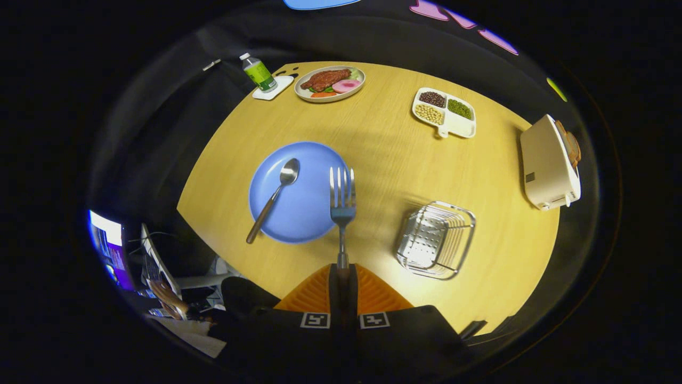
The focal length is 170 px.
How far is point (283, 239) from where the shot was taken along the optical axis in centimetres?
28.5

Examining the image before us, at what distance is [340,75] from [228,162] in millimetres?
409

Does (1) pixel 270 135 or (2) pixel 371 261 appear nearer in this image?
(2) pixel 371 261

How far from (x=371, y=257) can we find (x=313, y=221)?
0.12 meters

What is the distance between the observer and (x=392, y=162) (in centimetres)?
30.7

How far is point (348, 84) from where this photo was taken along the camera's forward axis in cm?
37.2

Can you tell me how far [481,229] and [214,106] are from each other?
1.13 meters

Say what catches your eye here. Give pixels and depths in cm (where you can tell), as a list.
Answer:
- metal spoon (274,196): 30.8 cm
- white toaster (549,162)
- round wooden table (383,154): 31.4 cm
- green bottle (258,72)
- round blue plate (314,213): 30.0 cm
- wire cutlery holder (436,240)

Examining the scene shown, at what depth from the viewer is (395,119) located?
13.15 inches

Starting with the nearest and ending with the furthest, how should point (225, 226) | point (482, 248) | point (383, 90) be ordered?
point (482, 248)
point (225, 226)
point (383, 90)

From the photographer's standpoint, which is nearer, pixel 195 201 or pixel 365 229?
pixel 365 229

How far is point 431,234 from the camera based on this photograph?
25.9cm

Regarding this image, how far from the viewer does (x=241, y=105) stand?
0.45 meters

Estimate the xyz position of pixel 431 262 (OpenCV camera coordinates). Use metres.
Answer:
(0.143, 0.120, 0.248)

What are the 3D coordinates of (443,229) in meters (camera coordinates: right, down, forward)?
(0.164, 0.059, 0.257)

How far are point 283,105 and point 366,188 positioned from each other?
0.36 metres

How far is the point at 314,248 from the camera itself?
28.8 centimetres

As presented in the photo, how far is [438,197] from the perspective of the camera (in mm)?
276
